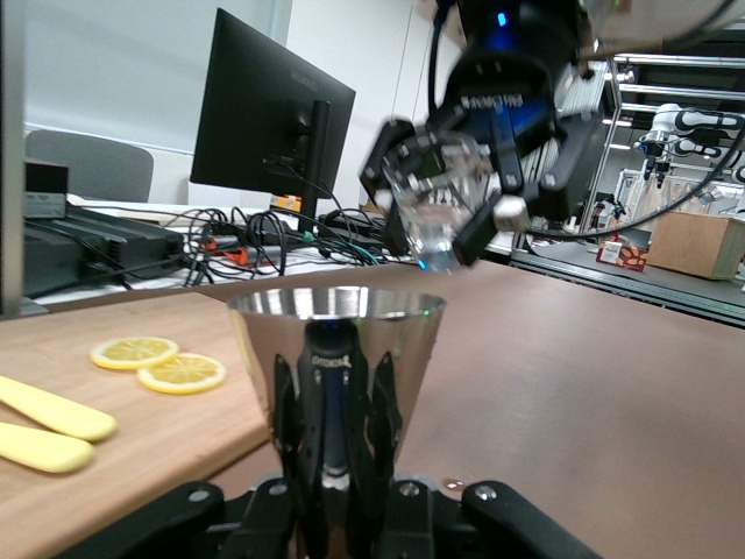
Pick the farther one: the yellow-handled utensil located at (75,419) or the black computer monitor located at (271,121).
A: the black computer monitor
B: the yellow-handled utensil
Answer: A
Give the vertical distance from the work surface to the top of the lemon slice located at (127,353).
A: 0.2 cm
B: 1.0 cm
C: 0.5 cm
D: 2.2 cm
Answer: D
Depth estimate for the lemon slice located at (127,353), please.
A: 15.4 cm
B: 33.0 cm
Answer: B
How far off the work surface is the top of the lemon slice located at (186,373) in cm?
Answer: 2.1 cm
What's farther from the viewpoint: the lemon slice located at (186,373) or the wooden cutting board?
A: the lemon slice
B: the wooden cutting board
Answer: A
